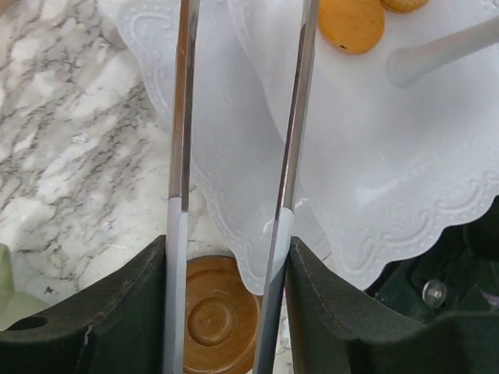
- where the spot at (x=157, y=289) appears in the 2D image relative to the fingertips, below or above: Below.
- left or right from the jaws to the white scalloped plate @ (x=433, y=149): Right.
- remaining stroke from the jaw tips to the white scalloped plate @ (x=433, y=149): 9.7 centimetres.
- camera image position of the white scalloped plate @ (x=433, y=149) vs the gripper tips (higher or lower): Higher.
